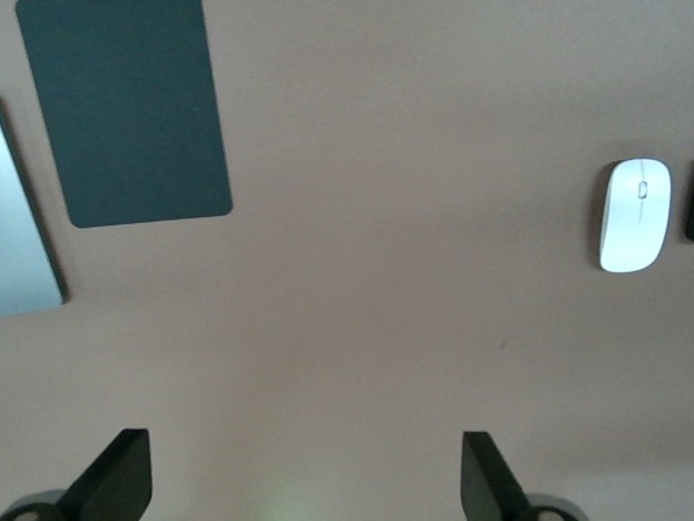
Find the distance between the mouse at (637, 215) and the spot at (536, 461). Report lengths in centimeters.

30.9

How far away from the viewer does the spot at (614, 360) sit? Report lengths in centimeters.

58.0

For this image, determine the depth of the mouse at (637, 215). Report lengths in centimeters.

50.0

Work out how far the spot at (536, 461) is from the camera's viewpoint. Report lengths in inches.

24.5

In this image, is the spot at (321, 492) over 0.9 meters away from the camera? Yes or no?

no

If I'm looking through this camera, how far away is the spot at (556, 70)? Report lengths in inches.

18.8

